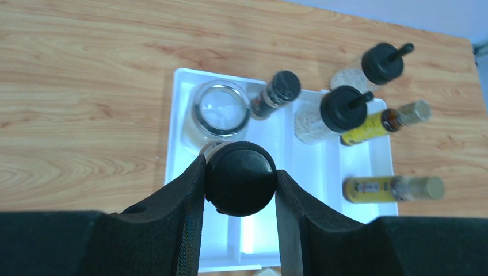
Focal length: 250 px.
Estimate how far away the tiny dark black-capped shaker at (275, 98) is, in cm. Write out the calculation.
Real span ≈ 3.5 cm
Endpoints: (266, 84), (281, 106)
Span in the image = sqrt((281 - 266)^2 + (106 - 84)^2) = 27 px
Depth = focal length * real span / span in the image = 250 * 3.5 / 27 = 32.4 cm
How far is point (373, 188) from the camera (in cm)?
36.4
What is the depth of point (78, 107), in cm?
33.9
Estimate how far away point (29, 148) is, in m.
0.313
